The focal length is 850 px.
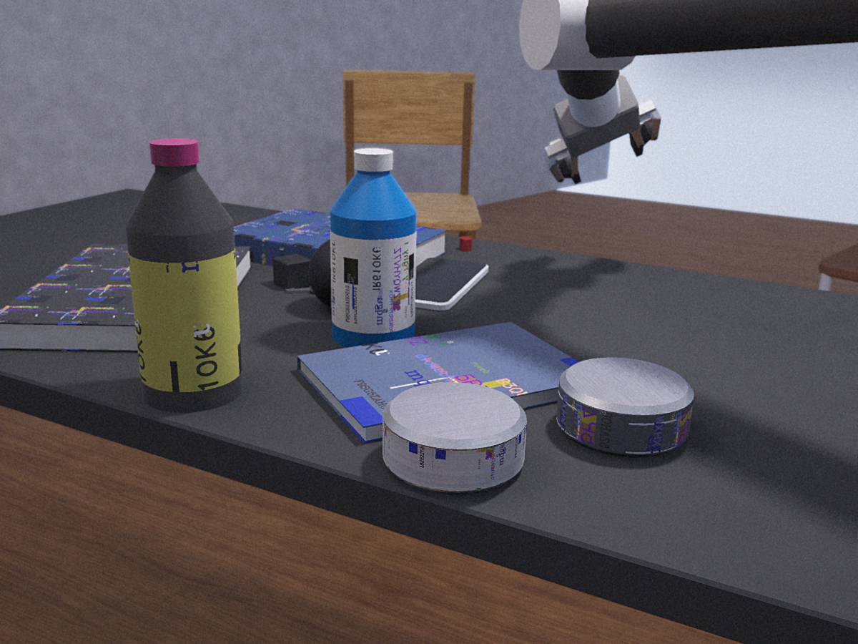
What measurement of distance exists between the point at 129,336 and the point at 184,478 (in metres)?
1.398

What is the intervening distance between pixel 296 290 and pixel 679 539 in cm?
47.4

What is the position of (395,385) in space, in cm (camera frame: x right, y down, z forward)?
(-2.3, 4.4, 58.9)

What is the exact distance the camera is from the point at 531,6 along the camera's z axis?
0.651 meters

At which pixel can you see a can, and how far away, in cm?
(454, 438), 46.8 cm

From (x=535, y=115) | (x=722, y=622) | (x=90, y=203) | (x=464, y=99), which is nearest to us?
(x=722, y=622)

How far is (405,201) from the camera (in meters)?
0.664

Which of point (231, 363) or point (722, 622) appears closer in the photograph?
point (722, 622)

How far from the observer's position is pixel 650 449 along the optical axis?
519mm

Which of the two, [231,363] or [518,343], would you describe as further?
[518,343]

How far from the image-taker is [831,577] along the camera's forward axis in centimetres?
41.6

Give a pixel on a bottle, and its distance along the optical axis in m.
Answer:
(372, 255), 0.653 m

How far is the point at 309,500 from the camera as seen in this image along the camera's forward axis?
0.518 metres

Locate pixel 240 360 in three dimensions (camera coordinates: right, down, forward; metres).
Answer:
(-0.131, 0.027, 0.594)

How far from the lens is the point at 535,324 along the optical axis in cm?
74.7

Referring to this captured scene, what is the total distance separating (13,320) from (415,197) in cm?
217.9

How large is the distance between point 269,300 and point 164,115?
2.822 metres

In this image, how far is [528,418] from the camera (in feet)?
1.879

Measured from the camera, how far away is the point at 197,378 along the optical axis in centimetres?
56.3
